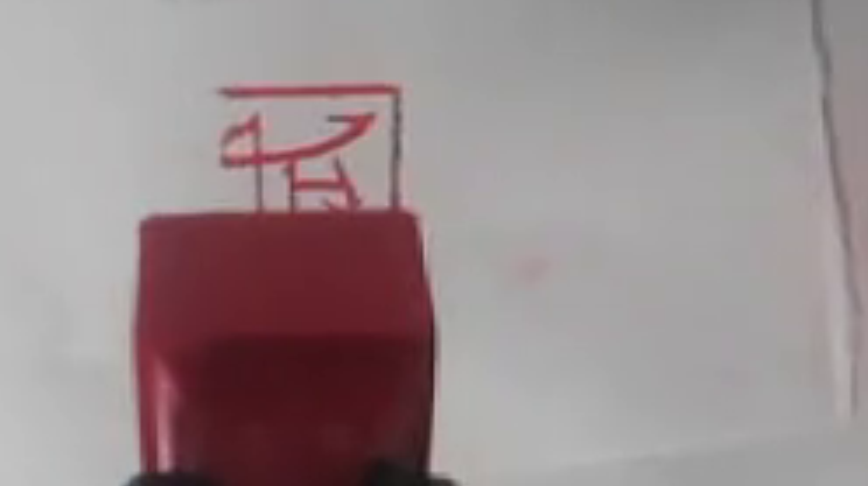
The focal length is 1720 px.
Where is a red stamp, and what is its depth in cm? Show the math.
Position in the image: (316, 148)
Edge pixels: (218, 148), (400, 148)
Size in pixels = 400 - 218 = 182 px
Real size ≈ 1.7 cm
Distance = focal length * real size / size in pixels = 1720 * 1.7 / 182 = 16.1 cm
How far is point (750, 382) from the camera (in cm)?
16.9
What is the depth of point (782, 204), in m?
0.160
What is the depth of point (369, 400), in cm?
11.4
